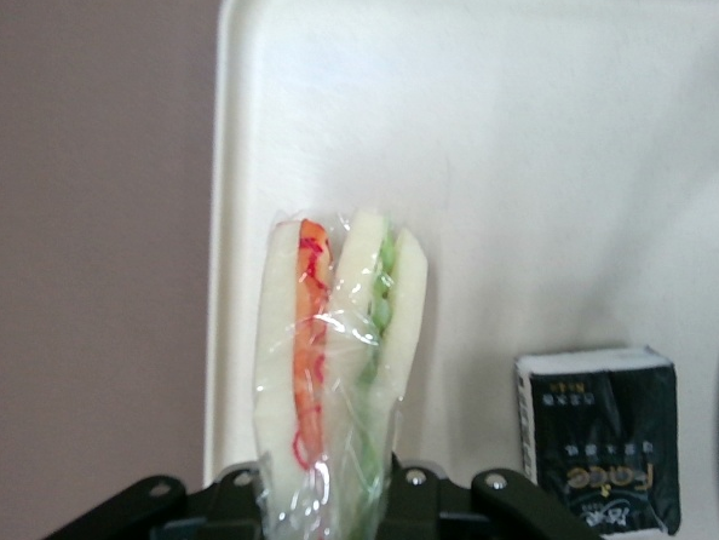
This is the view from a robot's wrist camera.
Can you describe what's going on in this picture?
A sandwich in clear plastic wrap is at the black gripper at the bottom of the view, over a white surface with a raised edge. A small black and white packet lies to the right, and a plain brownish-grey surface shows on the left.
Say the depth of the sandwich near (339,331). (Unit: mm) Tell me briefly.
From the lens, the sandwich near (339,331) is about 133 mm away.
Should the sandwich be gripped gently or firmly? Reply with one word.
Gently
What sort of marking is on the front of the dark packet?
Gold and white lettering
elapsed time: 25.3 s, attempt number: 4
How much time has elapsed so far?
The elapsed time is 25.3 s.
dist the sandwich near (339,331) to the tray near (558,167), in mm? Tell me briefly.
The distance from the sandwich near (339,331) to the tray near (558,167) is 112 mm.
